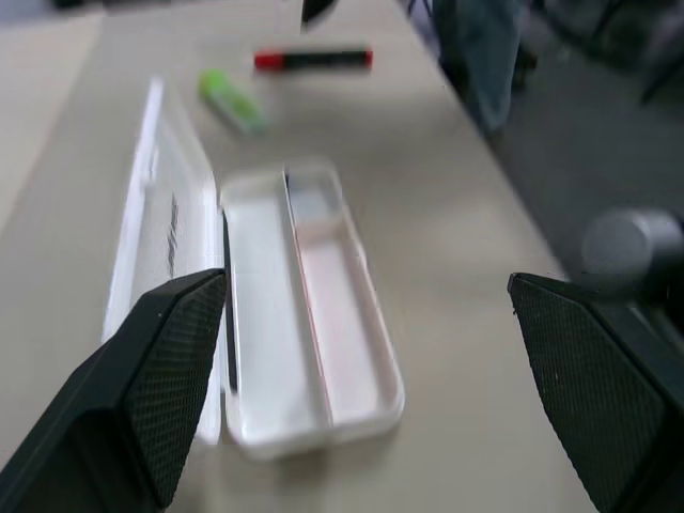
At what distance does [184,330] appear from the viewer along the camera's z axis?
7.6 centimetres

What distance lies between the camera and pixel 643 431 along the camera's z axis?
58 mm

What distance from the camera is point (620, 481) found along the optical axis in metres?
0.063

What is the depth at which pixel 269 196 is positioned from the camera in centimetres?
26.2

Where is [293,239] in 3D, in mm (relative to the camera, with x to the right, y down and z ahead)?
(-27, -10, 238)

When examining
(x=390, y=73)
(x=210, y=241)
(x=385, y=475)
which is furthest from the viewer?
(x=390, y=73)

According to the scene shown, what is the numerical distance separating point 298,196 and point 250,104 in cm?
11.9

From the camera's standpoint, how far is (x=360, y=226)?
24.5 centimetres

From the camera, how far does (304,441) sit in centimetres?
17.2

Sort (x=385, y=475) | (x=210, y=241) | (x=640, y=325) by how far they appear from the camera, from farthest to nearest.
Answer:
(x=210, y=241)
(x=385, y=475)
(x=640, y=325)

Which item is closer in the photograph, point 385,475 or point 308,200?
point 385,475

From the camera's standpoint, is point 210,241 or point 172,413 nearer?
point 172,413

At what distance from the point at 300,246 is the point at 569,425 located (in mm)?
175

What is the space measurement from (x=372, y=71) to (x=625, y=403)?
35.3 centimetres

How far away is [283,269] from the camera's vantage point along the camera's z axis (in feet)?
0.741

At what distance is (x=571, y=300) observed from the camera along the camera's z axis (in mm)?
77

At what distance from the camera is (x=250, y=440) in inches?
6.75

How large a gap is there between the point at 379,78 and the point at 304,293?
0.741ft

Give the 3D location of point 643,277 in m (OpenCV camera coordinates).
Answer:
(0.275, 0.017, 0.377)

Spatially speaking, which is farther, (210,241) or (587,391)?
(210,241)

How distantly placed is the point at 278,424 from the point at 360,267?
8.5 cm

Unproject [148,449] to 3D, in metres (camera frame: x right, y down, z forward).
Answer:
(-0.029, 0.028, 0.062)

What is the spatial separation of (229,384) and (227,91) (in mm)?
253
